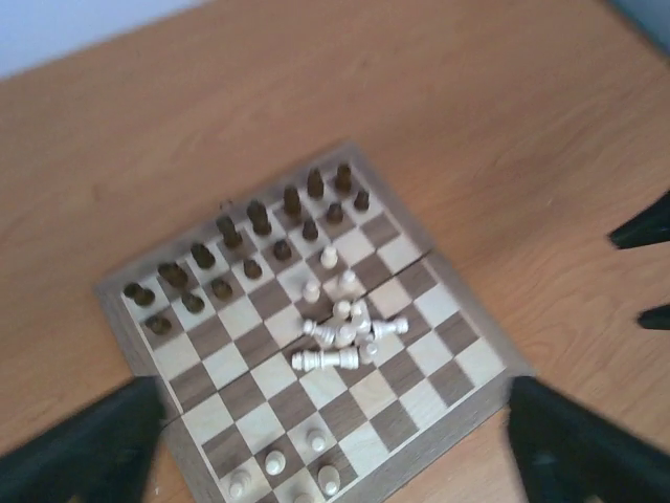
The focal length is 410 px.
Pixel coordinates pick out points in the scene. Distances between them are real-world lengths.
est. distance point column 353, row 464 to point column 104, row 80:
0.49 meters.
measured depth of point column 36, row 145:
0.44 meters.
farther target (point column 359, row 395, point column 171, row 177):
Point column 171, row 177.
point column 104, row 80 camera range:
0.47 meters.
